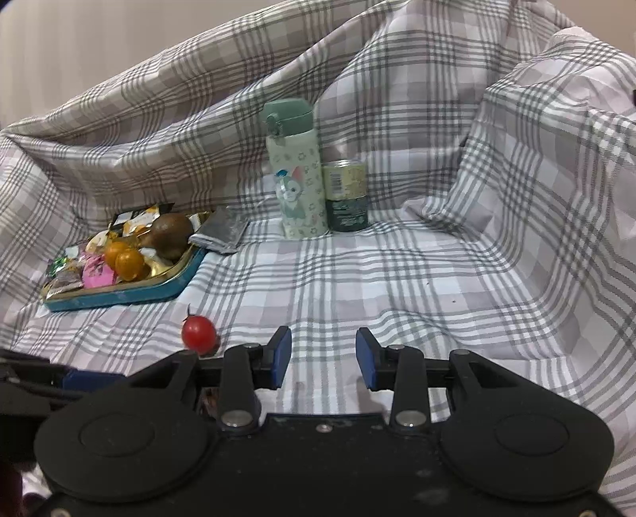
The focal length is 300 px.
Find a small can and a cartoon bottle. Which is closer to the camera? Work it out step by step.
Small can: at (345, 176), depth ~ 37.3 cm
Cartoon bottle: at (288, 119), depth ~ 31.3 cm
Depths: 31.3 < 37.3
Closer to the camera: cartoon bottle
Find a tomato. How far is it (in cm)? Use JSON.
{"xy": [197, 331], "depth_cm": 23.0}
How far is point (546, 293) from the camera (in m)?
0.217
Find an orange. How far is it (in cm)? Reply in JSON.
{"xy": [129, 264], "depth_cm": 28.8}
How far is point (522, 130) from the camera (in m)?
0.220
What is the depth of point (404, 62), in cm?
30.8
